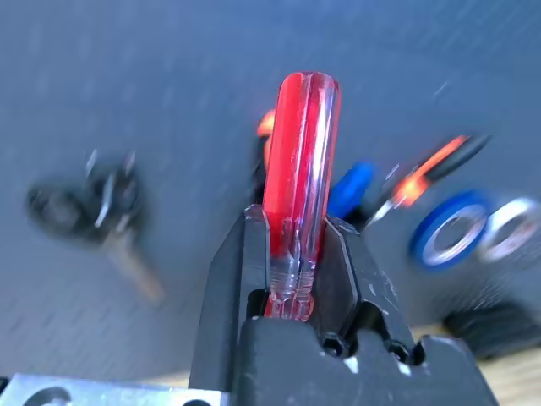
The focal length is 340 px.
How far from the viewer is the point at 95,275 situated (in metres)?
0.283

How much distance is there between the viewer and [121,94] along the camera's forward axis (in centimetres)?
21.6

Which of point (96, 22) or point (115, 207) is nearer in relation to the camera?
point (96, 22)

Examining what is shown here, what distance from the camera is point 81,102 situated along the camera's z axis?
21.1 cm

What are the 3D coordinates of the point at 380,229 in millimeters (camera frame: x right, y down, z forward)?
(124, 26, 368)

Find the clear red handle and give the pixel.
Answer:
(300, 169)

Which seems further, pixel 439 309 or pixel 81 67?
pixel 439 309

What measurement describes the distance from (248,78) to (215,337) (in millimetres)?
205

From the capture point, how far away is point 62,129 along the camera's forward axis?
216 mm

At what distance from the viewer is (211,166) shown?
0.263 m

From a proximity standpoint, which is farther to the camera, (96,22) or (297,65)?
(297,65)

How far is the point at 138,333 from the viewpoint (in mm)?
335

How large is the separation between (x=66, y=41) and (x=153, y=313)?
0.241 m

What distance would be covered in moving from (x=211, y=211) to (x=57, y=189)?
11.3cm

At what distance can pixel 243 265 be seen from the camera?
0.084 m

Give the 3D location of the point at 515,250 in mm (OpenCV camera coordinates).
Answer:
(368, 66, 491)

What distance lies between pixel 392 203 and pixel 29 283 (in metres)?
0.334

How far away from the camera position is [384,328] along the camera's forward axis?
2.88 inches
